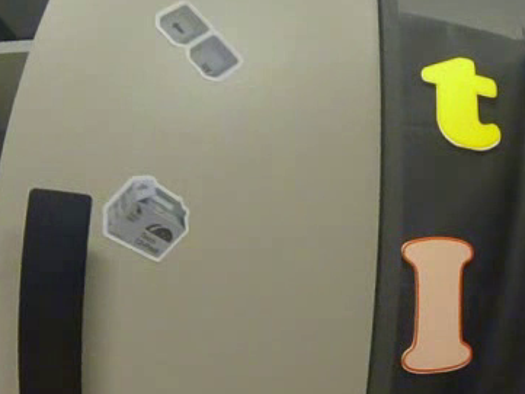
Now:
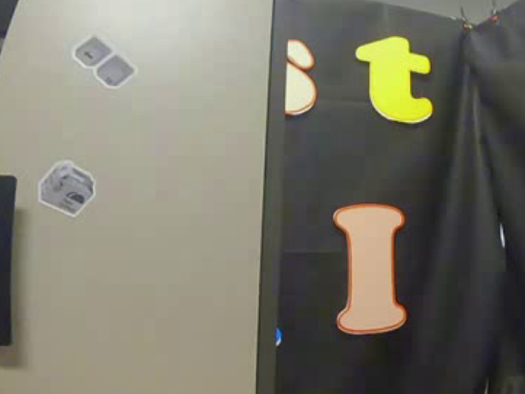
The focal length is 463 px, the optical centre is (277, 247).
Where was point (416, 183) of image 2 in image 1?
[485, 215]
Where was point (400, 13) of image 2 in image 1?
[465, 33]
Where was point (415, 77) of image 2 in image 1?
[482, 101]
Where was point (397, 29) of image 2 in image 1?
[463, 50]
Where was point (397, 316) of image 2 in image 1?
[463, 354]
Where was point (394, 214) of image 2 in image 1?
[463, 247]
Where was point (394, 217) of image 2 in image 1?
[463, 250]
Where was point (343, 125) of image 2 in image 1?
[411, 150]
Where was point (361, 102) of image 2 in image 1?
[427, 127]
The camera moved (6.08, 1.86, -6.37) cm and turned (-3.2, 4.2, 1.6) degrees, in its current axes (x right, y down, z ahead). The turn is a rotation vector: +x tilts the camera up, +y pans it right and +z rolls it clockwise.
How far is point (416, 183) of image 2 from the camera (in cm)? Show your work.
Same point in image 1: (485, 215)
Lens distortion: too large to triangulate
Depth by eye: about 105.4 cm
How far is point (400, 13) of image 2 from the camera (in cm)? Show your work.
Same point in image 1: (465, 33)
Lens distortion: too large to triangulate
Depth by eye: about 108.4 cm
